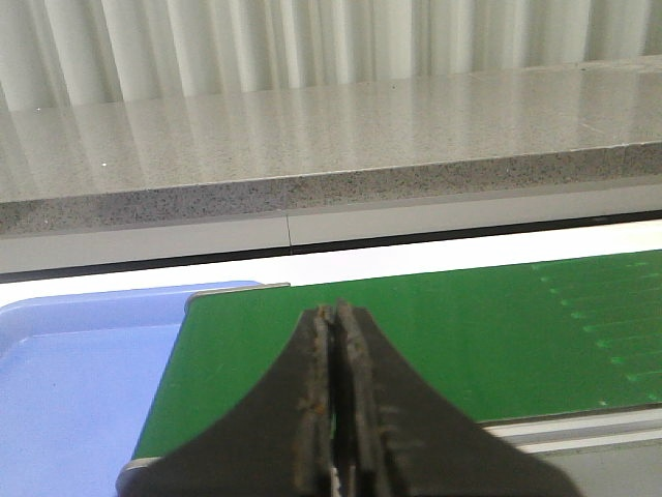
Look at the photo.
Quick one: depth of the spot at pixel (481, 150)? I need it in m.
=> about 0.569 m
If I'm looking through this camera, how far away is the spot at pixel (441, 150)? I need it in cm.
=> about 58.1 cm
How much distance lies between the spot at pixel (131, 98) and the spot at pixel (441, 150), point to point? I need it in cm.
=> about 71.2 cm
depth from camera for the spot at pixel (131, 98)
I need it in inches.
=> about 40.5 in
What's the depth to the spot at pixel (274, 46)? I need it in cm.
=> about 102.1 cm
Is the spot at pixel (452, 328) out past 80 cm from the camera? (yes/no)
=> no
